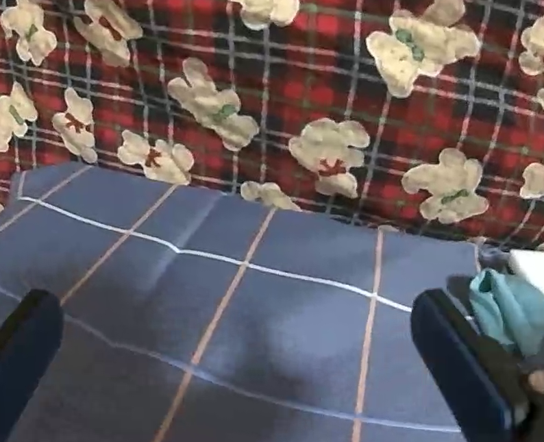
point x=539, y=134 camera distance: 26 cm
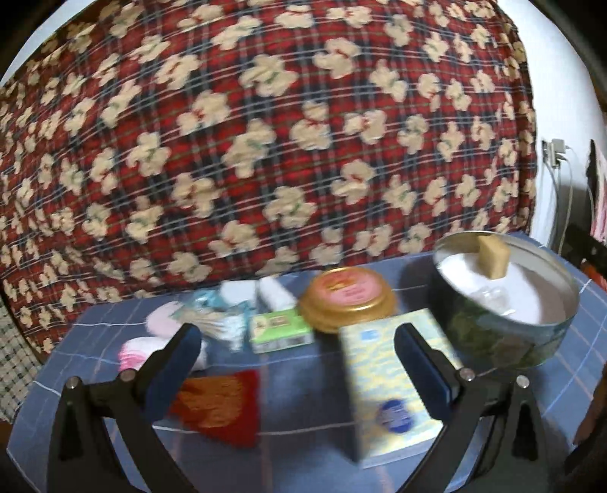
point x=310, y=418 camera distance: 18 cm
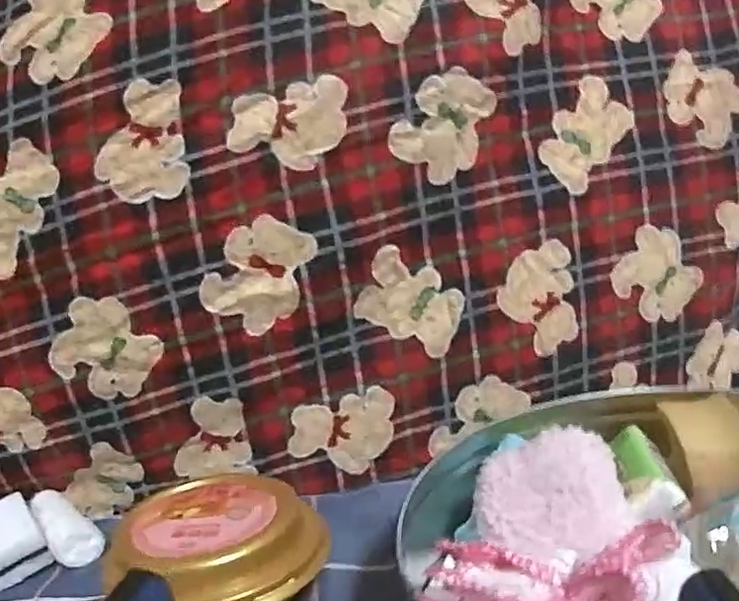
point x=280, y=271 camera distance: 38 cm
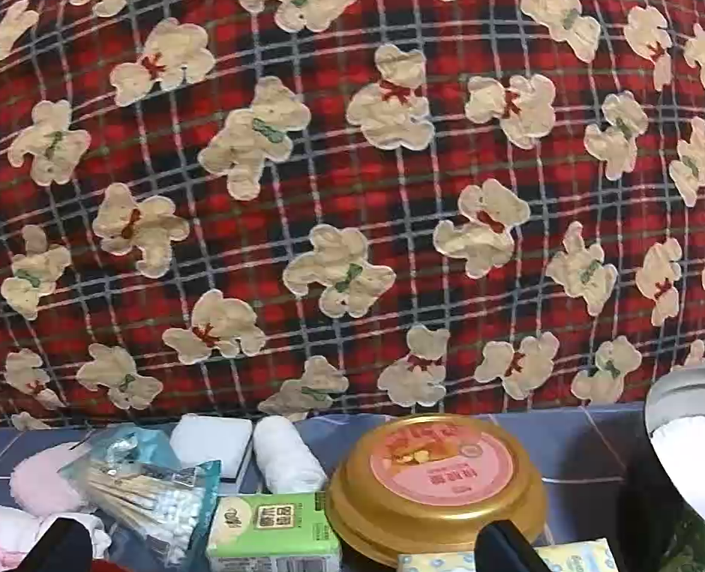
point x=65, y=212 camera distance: 30 cm
